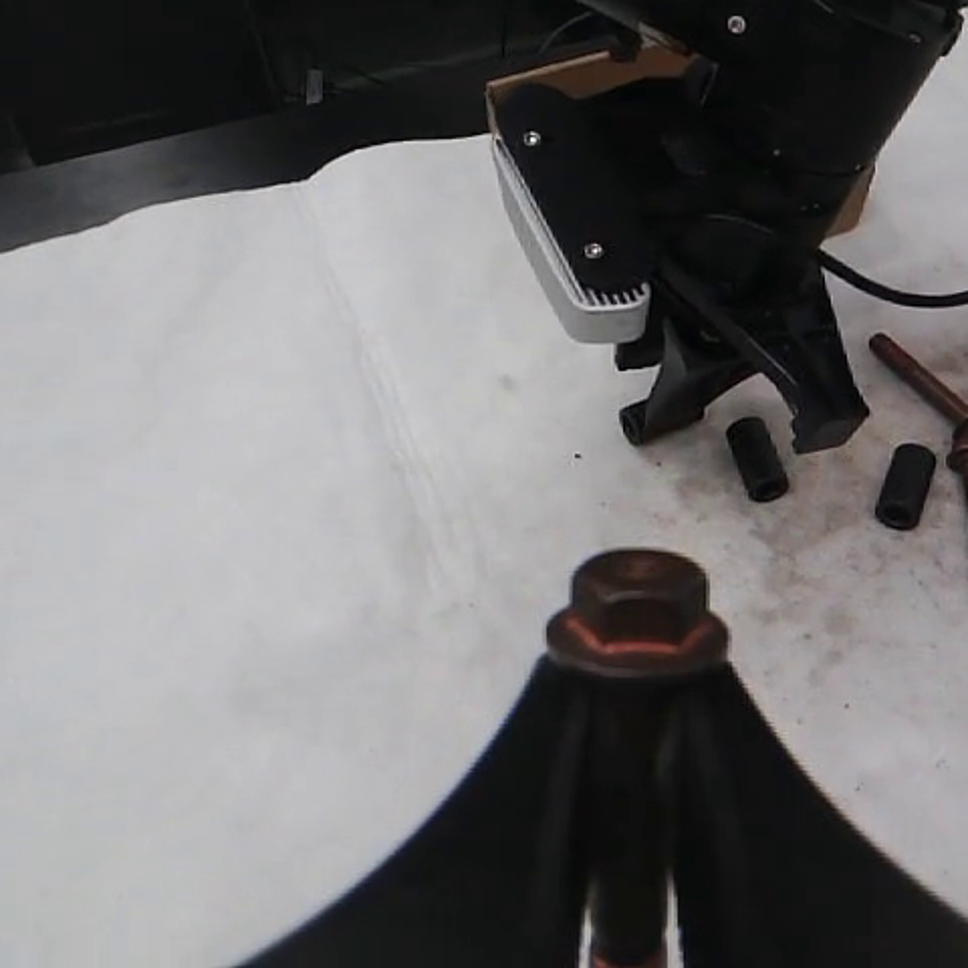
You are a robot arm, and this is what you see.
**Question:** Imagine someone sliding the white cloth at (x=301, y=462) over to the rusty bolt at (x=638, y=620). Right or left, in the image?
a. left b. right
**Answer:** b. right

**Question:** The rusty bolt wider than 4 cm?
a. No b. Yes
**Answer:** a. No

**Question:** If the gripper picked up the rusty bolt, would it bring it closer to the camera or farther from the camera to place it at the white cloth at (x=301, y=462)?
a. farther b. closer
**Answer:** a. farther

